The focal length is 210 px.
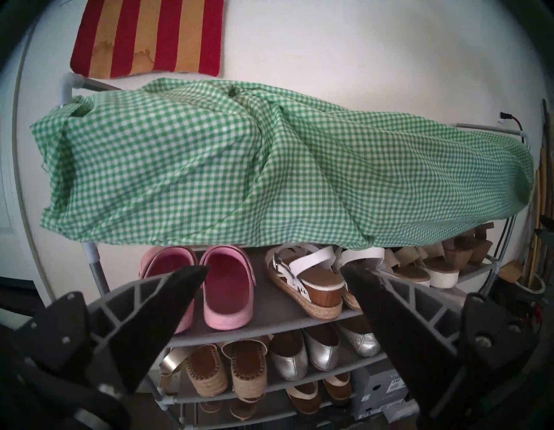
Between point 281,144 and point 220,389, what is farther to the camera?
point 220,389

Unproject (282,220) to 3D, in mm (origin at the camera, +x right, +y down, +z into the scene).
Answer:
(7, 6, 214)

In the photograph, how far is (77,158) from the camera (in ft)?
0.44

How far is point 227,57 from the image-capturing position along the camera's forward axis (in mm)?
429

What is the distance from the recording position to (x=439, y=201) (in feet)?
0.75

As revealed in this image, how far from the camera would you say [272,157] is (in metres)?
0.19

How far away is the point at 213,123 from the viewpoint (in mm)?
155

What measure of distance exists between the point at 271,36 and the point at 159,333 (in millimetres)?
579

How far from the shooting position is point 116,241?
6.82 inches

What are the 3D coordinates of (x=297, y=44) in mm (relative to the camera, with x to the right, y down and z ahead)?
(53, -399, 452)

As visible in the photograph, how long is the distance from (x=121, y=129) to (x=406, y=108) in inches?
27.66

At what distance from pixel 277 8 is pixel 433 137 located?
1.538 ft

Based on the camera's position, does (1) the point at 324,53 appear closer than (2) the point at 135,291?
No

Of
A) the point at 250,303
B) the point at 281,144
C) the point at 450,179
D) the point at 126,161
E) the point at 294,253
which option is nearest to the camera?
the point at 126,161

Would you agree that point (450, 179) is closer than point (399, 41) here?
Yes

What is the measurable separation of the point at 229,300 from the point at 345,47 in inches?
24.80

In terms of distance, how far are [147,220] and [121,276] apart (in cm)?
48.9

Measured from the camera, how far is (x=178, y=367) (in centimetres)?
32.2

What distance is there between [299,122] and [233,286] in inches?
11.35

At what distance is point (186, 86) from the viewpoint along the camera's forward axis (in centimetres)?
19.3

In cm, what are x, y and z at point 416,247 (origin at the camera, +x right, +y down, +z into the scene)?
(28.8, 6.9, 40.5)

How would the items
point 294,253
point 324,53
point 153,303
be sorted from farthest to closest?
1. point 324,53
2. point 294,253
3. point 153,303

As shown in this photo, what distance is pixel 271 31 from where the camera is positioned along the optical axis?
0.43 metres
